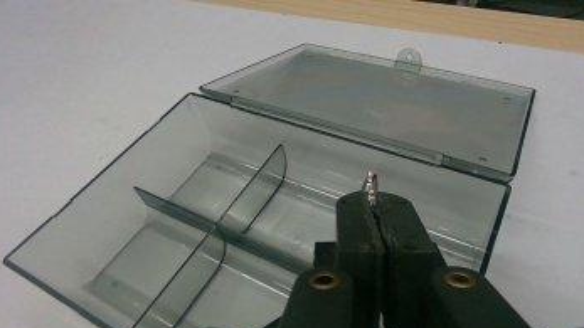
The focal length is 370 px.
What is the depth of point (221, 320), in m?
0.177
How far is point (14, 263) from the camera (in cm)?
15.6
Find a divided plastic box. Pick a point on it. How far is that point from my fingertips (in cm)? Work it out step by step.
Where the fingertips would meet: at (368, 222), depth ≈ 11.2 cm
Divided plastic box: at (172, 251), depth ≈ 20.4 cm
Forward = object depth - fingertip depth = 20.4 - 11.2 = 9.2 cm
Right of the fingertips ≈ -10.2 cm
Down from the fingertips ≈ 2.2 cm
Total distance = √(forward² + right² + down²) = √(9.2² + (-10.2)² + 2.2²) = 13.9 cm
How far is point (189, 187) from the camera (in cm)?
23.2
